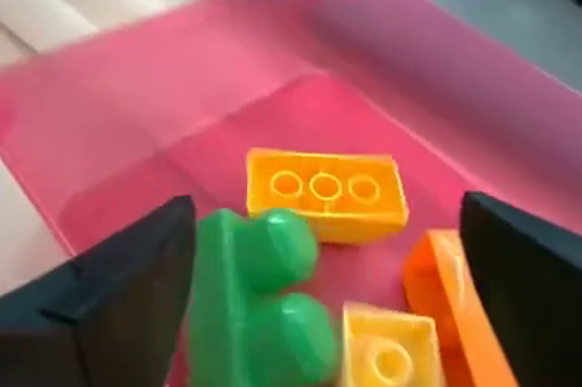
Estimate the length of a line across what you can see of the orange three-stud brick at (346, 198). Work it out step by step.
Physical size ≈ 6.5 cm
Edges: (245, 192), (406, 202)
Size in the image = sqrt((406 - 245)^2 + (202 - 192)^2) = 161 px
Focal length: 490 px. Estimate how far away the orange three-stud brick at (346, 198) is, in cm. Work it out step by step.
Distance = focal length * physical size / size in the image = 490 * 6.5 / 161 = 19.8 cm
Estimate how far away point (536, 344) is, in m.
0.080
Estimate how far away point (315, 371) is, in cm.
13.8
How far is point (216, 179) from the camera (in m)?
0.225
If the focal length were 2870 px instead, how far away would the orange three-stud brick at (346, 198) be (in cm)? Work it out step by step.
Distance = focal length * physical size / size in the image = 2870 * 6.5 / 161 = 115.9 cm
